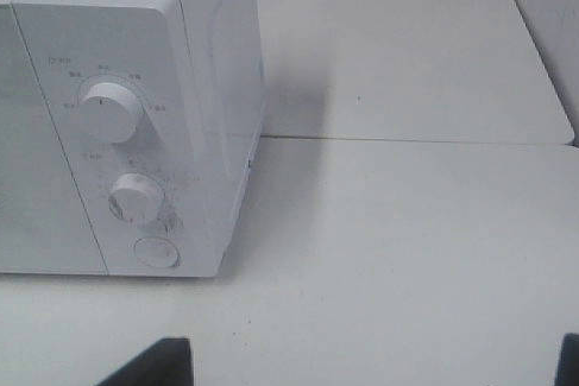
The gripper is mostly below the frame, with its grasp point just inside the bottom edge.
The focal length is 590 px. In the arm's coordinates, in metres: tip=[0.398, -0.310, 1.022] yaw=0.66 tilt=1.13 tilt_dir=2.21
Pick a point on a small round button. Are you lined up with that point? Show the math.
Small round button: at (138, 196)
Spot straight below the gripper: below the image
Offset right in the image ~ -0.158 m
Offset up in the image ~ 0.257 m
Image right, in the arm's axes = (cos(yaw), sin(yaw)) = (cos(0.66), sin(0.66)) = (0.790, 0.613)
Image up, in the arm's axes = (-sin(yaw), cos(yaw)) = (-0.613, 0.790)
Move = offset right * image right + offset up * image up = -0.158 * (0.790, 0.613) + 0.257 * (-0.613, 0.790) = (-0.282, 0.106) m
New position = tip + move = (0.398, -0.310) + (-0.282, 0.106) = (0.116, -0.204) m
Distance to move = sqrt((-0.282)**2 + 0.106**2) = 0.301 m
Lined up (within 0.02 m)? 0.301 >= 0.02, so no
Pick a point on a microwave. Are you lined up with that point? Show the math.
Microwave: at (130, 97)
Spot straight below the gripper: below the image
Offset right in the image ~ -0.152 m
Offset up in the image ~ 0.276 m
Image right, in the arm's axes = (cos(yaw), sin(yaw)) = (cos(0.66), sin(0.66)) = (0.790, 0.613)
Image up, in the arm's axes = (-sin(yaw), cos(yaw)) = (-0.613, 0.790)
Move = offset right * image right + offset up * image up = -0.152 * (0.790, 0.613) + 0.276 * (-0.613, 0.790) = (-0.289, 0.125) m
New position = tip + move = (0.398, -0.310) + (-0.289, 0.125) = (0.109, -0.185) m
Distance to move = sqrt((-0.289)**2 + 0.125**2) = 0.315 m
Lined up (within 0.02 m)? 0.315 >= 0.02, so no
